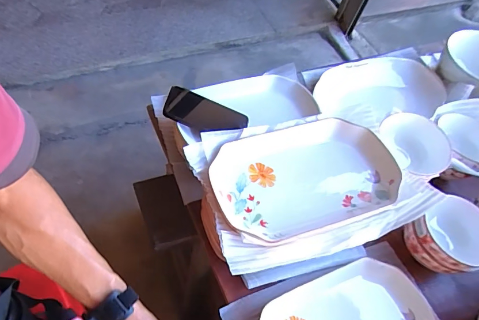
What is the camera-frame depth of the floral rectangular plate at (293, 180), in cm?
53.4
